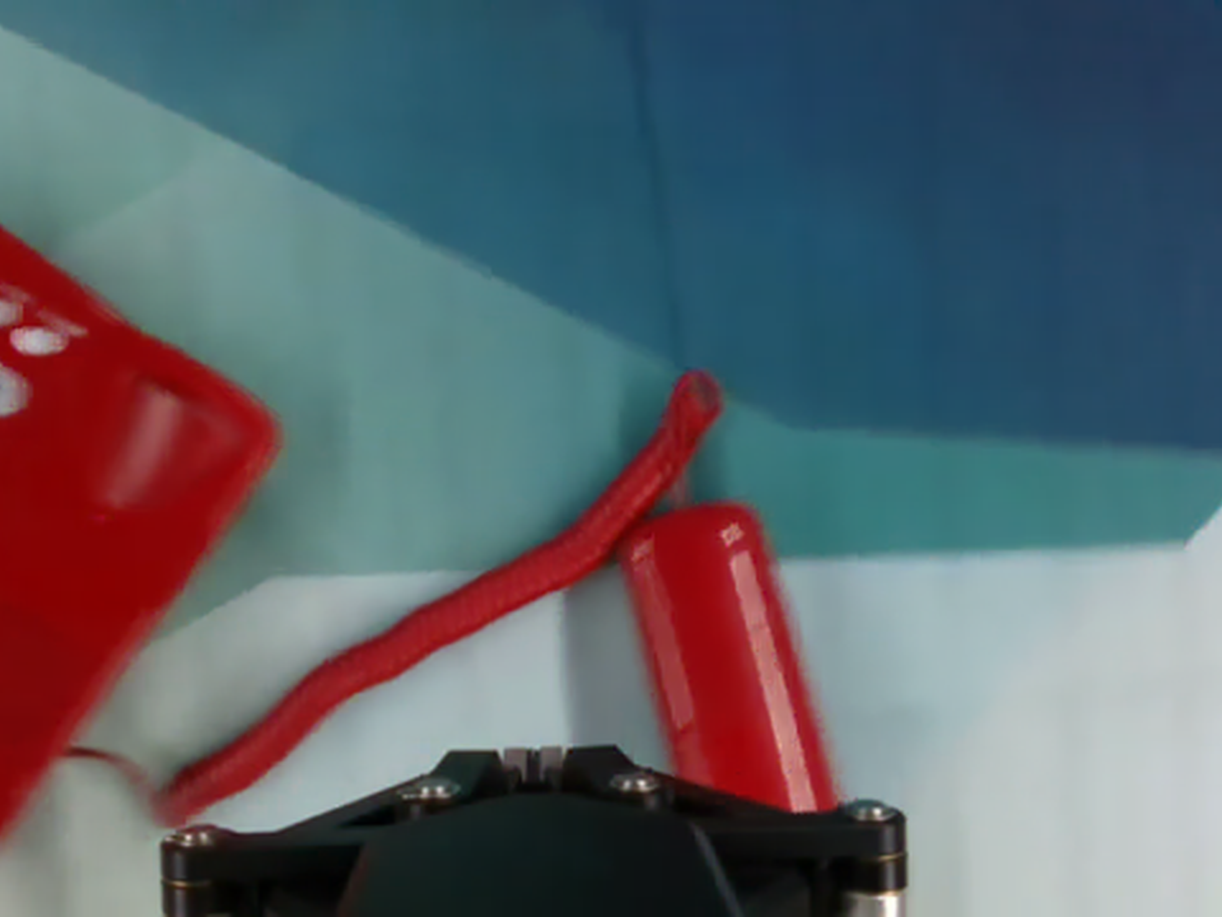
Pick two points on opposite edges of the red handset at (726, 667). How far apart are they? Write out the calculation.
Physical size ≈ 4.5 cm
Edge pixels: (654, 688), (796, 647)
Size in the image = √((796 − 654)² + (688 − 647)²) = 148 px
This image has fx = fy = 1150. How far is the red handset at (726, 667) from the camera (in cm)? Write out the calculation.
Depth = focal length × physical size / size in the image = 1150 × 4.5 / 148 = 35.0 cm
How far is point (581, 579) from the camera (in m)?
0.368
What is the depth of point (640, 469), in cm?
36.5
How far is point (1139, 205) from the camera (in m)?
0.382
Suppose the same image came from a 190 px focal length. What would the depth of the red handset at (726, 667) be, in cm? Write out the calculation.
Depth = focal length × physical size / size in the image = 190 × 4.5 / 148 = 5.8 cm
